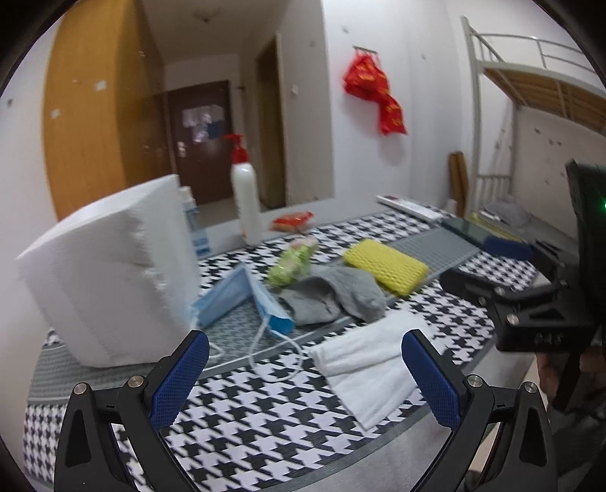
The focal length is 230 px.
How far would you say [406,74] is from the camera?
1.227 metres

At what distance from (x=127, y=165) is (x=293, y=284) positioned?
4.631 feet

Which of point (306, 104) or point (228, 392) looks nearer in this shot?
point (228, 392)

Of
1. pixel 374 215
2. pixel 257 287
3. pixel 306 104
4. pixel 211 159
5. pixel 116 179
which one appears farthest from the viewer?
pixel 211 159

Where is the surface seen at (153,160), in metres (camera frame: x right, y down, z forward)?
(-1.442, -0.982, 1.727)

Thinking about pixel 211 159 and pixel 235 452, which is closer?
pixel 235 452

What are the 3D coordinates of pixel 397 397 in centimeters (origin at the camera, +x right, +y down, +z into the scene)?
(7.7, 11.2, 16.1)

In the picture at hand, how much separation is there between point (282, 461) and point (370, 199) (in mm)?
625

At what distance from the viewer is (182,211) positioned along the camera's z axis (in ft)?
0.882

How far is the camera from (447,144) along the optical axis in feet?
5.621

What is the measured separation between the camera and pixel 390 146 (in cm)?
147.9

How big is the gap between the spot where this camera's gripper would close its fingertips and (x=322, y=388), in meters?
0.090

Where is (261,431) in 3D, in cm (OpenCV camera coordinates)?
(-3.4, 13.2, 14.6)

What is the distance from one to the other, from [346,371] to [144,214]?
8.35 inches

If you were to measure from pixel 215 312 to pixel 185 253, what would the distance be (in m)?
0.079

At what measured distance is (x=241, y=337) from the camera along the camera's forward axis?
235 mm

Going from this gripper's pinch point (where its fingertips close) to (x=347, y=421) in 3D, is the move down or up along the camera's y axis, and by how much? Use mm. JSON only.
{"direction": "down", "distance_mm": 89}

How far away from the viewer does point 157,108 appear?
193.2 centimetres

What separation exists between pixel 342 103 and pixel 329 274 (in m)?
1.389

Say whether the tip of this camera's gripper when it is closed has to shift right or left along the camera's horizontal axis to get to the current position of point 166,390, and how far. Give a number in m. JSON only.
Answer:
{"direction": "left", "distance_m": 0.049}

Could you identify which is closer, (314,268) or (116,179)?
(314,268)

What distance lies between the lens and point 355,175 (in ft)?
4.852

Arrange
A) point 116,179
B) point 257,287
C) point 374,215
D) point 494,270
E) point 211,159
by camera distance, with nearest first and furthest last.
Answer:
point 257,287 < point 494,270 < point 374,215 < point 116,179 < point 211,159

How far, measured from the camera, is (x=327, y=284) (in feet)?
0.879

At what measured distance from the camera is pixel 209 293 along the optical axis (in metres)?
0.246

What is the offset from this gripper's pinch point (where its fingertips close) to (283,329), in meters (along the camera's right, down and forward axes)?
(-0.022, 0.032, 0.100)

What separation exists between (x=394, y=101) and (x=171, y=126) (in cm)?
319.6
